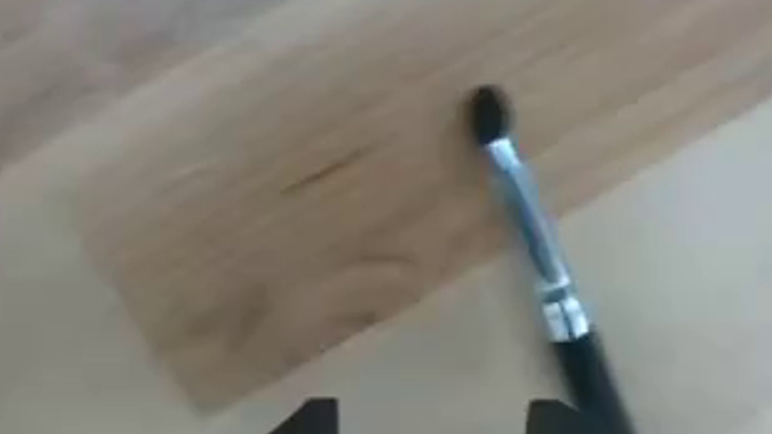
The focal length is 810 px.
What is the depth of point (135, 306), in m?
0.11
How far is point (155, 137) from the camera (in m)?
0.10
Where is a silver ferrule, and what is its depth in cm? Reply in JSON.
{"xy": [567, 318], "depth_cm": 11.7}
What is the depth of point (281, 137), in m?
0.11
